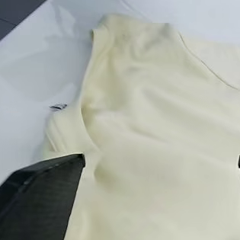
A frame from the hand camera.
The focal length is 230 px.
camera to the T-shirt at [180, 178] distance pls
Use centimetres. 18.0
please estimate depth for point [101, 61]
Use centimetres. 24.0
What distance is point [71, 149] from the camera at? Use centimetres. 17.7
